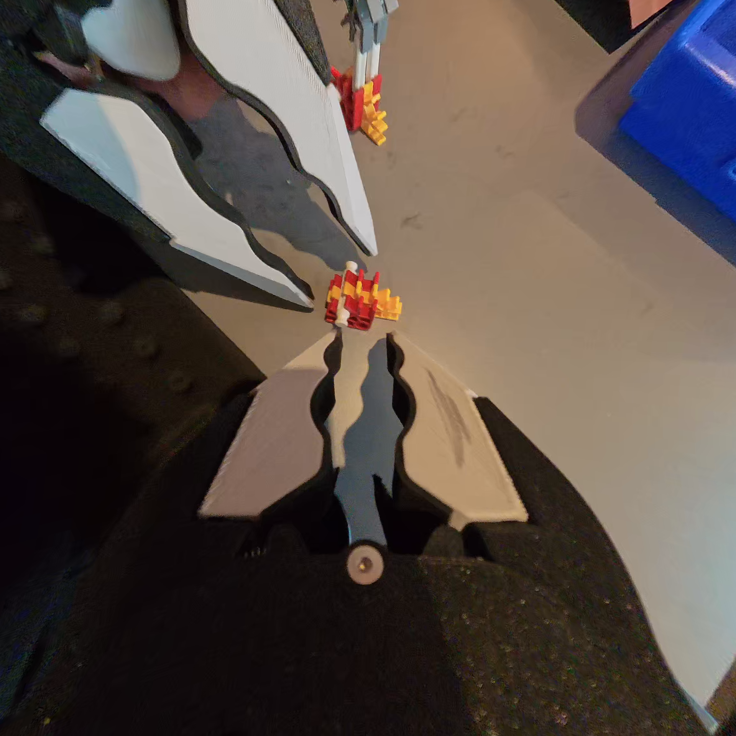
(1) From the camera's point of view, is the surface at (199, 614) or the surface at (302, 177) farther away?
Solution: The farther one is the surface at (302, 177).
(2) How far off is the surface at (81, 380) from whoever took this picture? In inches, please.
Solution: The camera is 5.2 inches from the surface at (81, 380).
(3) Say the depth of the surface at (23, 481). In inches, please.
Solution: 5.0 inches, roughly.
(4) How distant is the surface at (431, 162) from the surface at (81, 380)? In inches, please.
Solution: approx 8.3 inches
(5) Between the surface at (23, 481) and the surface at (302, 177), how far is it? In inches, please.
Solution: That's roughly 7.6 inches.
